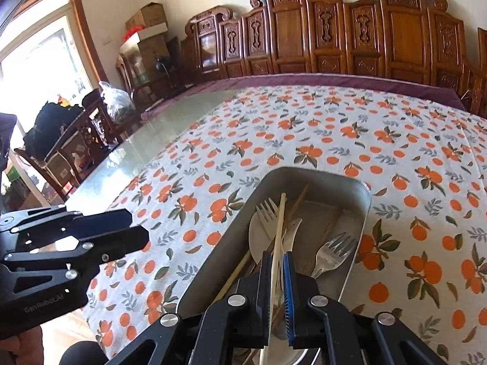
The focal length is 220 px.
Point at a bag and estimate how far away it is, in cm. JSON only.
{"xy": [118, 101], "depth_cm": 128.9}
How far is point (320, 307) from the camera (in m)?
0.07
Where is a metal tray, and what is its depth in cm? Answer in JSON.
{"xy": [329, 191], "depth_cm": 24.9}
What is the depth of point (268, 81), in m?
1.09
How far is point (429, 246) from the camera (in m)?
0.20
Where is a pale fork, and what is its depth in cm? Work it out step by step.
Position in the image: (333, 253)
Endpoints: (321, 246), (340, 265)
Apparent size = √((340 - 321)² + (265 - 246)²) = 27 px
Real size ≈ 2.6 cm
Distance = focal length × real size / apparent size = 220 × 2.6 / 27 = 21.2 cm
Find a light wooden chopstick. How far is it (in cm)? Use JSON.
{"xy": [279, 227], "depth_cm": 21.9}
